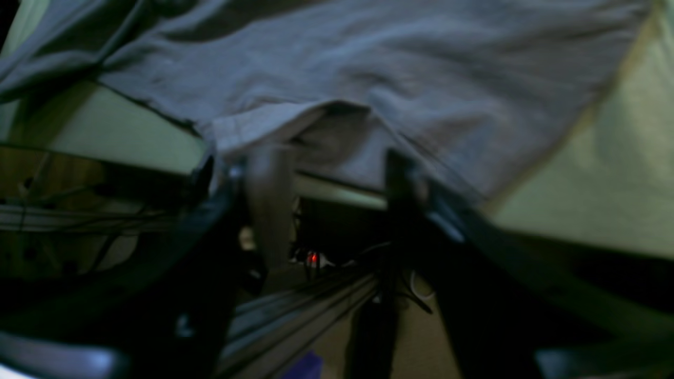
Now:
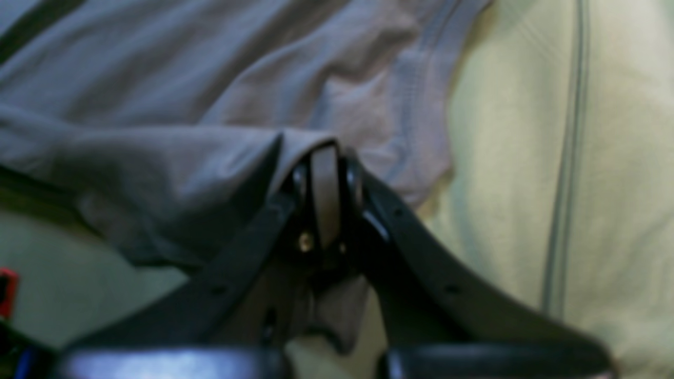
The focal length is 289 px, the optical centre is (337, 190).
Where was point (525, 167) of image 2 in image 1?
out of view
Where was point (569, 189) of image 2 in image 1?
out of view
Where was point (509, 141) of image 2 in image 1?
out of view
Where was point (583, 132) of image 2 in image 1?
out of view
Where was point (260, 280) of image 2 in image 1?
on the gripper
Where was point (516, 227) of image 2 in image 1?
out of view
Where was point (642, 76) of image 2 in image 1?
out of view
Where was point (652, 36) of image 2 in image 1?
out of view
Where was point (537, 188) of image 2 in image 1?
out of view
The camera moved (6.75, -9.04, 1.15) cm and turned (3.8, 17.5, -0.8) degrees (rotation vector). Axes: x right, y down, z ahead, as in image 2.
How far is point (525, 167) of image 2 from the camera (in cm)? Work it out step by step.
Match in image 1: out of view, so can't triangulate
Depth ≈ 19.8 cm
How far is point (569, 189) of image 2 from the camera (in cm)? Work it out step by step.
Match in image 1: out of view, so can't triangulate
Depth ≈ 19.3 cm
